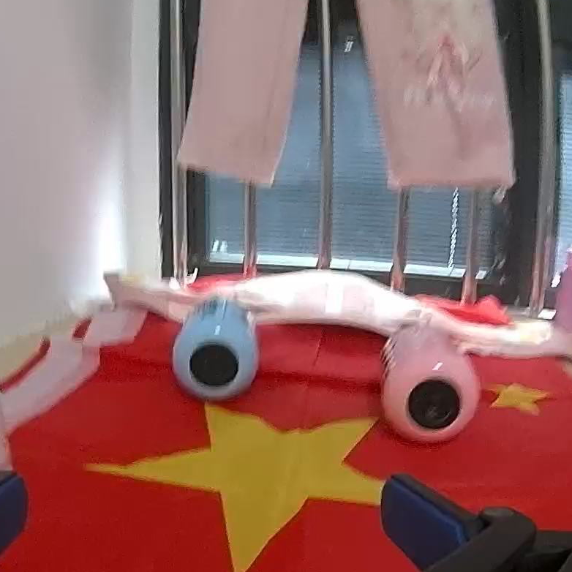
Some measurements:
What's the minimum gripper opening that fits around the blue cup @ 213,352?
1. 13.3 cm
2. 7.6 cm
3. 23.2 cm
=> 2
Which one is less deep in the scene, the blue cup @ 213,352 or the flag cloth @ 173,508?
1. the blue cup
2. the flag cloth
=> 2
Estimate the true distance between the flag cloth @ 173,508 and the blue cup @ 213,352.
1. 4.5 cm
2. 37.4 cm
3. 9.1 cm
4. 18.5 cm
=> 4
